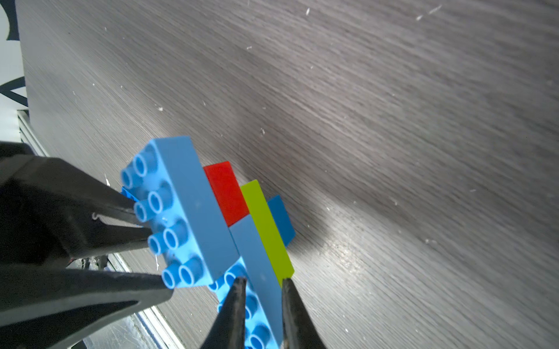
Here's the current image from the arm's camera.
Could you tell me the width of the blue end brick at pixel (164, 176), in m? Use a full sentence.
The real-world width of the blue end brick at pixel (164, 176) is close to 0.033 m.
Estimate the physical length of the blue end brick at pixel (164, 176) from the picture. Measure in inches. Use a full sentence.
The object referred to as the blue end brick at pixel (164, 176) is roughly 2.4 in long.
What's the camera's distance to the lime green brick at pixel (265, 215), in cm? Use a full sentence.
From where the picture was taken, the lime green brick at pixel (265, 215) is about 11.9 cm away.
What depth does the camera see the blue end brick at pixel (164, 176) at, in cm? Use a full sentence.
The z-distance from the camera to the blue end brick at pixel (164, 176) is 8.0 cm.
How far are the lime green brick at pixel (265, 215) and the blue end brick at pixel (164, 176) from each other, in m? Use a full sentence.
The Euclidean distance from the lime green brick at pixel (265, 215) to the blue end brick at pixel (164, 176) measures 0.060 m.
